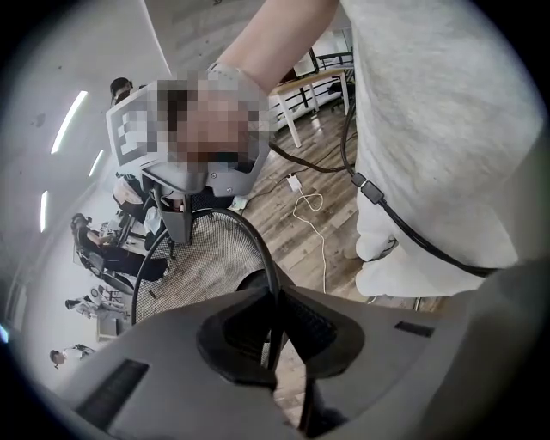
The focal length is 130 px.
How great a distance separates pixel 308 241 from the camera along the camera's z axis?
979 millimetres

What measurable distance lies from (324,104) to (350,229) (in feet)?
9.303

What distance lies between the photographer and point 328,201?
1.070m

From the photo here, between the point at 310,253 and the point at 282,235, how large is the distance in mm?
285

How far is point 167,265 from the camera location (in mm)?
1555

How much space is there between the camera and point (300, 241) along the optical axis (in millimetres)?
1003

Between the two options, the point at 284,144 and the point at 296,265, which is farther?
the point at 284,144

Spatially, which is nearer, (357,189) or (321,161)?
(357,189)

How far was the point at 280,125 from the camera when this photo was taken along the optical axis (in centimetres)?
204.6

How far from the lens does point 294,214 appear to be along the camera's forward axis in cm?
114.3

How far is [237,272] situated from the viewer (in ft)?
3.562

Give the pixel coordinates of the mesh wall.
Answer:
[206, 257]

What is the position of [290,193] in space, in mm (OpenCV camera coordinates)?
(146, -260, 1276)

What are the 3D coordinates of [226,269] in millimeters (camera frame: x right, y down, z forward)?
(-467, 475, 1148)

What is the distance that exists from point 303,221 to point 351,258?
0.469 m

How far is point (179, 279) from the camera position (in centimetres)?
135.4

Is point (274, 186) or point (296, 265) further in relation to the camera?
point (274, 186)

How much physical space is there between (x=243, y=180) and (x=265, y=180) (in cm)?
145.0
